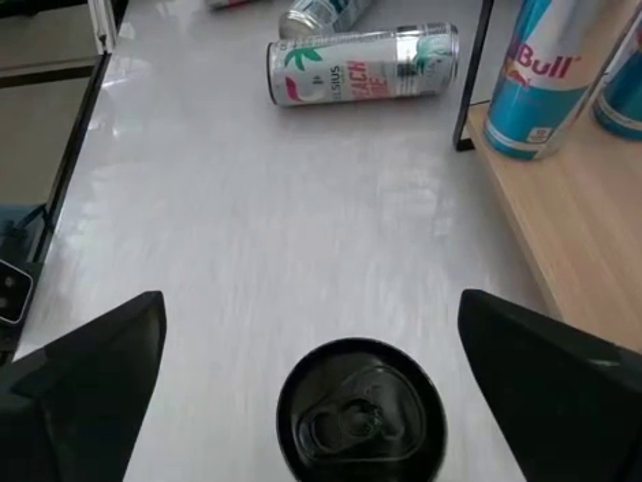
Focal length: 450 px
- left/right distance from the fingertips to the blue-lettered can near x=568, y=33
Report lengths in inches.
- Around 5.3 inches to the right.
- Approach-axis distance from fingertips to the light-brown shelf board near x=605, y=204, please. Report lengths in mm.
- Approximately 171 millimeters.
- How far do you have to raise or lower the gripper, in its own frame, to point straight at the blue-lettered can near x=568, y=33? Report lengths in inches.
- Move the gripper 3.0 inches up.
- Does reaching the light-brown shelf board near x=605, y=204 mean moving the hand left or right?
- Right, that's it.
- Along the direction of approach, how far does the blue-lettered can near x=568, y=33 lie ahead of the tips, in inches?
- Estimated 5.6 inches.
